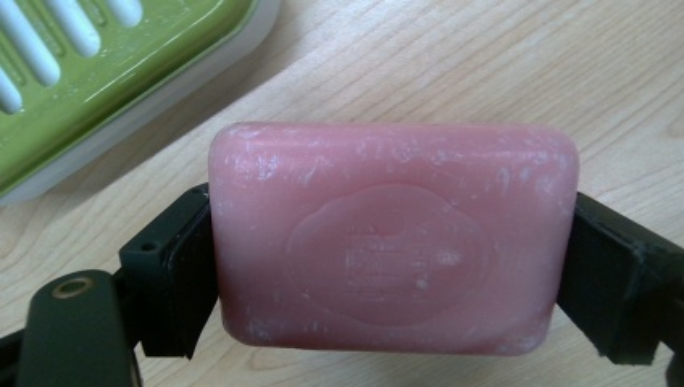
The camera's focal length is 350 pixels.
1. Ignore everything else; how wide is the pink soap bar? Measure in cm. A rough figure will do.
5
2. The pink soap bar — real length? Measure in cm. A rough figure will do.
7
